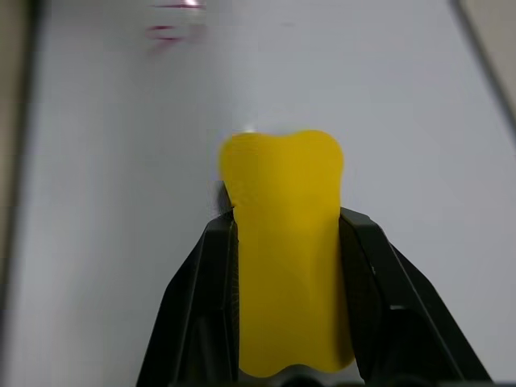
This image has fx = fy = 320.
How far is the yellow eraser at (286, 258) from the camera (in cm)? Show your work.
Real size ≈ 6.4 cm
Edge pixels: (280, 135), (292, 364)
Size in the image = sqrt((292 - 280)^2 + (364 - 135)^2) = 229 px
Depth = focal length * real size / size in the image = 320 * 6.4 / 229 = 8.9 cm
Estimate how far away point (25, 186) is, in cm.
10.0
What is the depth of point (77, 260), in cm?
9.5
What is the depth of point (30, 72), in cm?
11.0
